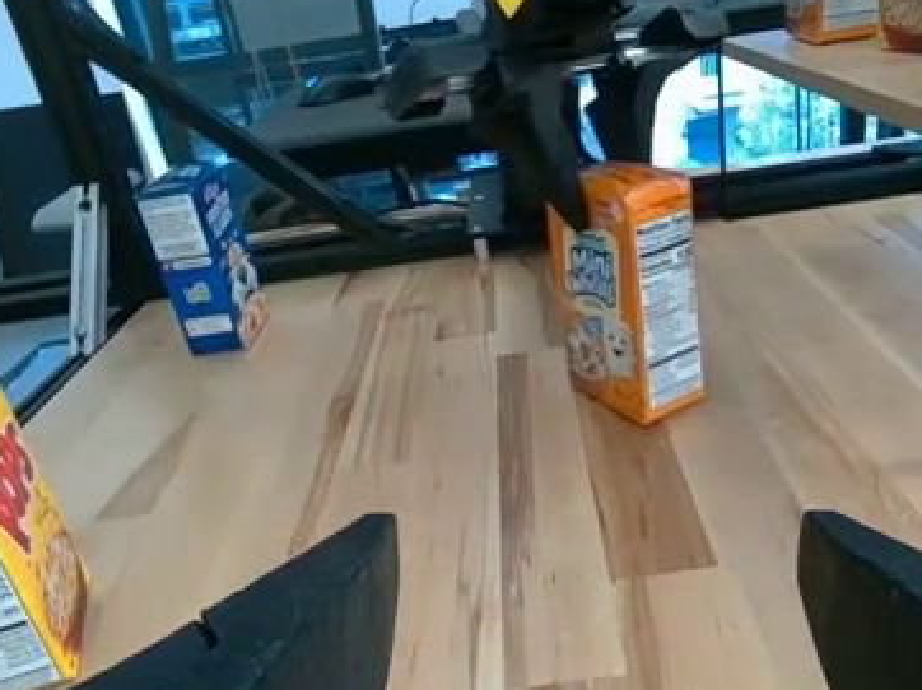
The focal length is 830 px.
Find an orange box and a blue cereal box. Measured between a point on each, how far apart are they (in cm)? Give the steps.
Orange box: pixel (829, 3), depth ≈ 53.2 cm
Blue cereal box: pixel (189, 210), depth ≈ 55.3 cm
Offset in the image plane ≈ 44.2 cm
Depth offset = 55.3 − 53.2 = 2.1 cm
Distance = √(offset in the image plane² + depth offset²) = √(44.2² + 2.1²) = 44.2 cm
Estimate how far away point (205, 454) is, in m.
0.475
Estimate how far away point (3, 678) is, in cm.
31.2
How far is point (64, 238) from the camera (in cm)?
144.1
